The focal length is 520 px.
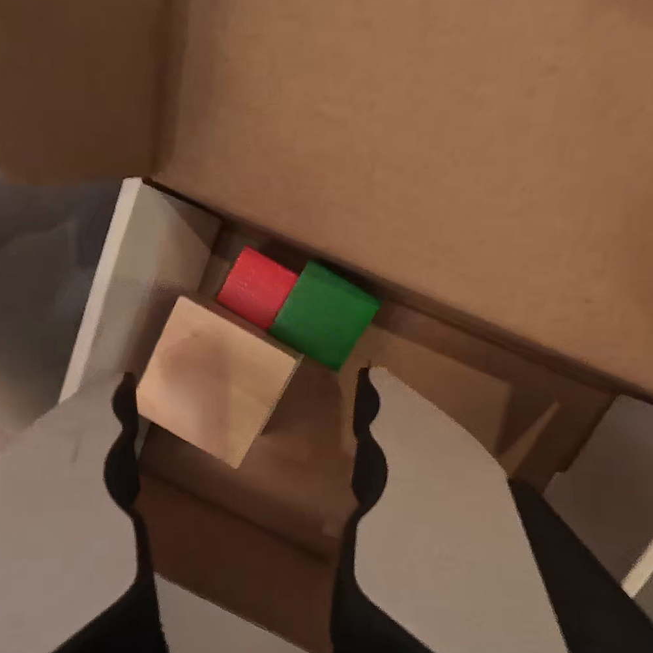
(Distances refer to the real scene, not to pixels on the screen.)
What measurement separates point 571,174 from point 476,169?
17 millimetres

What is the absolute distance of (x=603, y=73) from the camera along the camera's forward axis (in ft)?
0.348

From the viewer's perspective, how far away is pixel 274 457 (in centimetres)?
19.0

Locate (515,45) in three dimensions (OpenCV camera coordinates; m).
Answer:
(0.031, -0.046, 0.106)

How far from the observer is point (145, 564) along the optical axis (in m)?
0.067

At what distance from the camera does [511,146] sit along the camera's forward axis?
0.371 feet

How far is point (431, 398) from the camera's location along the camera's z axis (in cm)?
18.6

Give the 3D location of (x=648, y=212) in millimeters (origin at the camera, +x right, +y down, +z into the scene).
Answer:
(59, -19, 114)

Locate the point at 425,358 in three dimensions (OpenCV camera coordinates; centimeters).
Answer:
(3.2, 1.4, 18.4)

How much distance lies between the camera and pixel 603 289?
12.3cm

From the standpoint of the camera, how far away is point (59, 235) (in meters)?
0.191

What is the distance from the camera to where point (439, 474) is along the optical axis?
0.092 metres

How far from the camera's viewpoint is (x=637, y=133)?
0.109 m
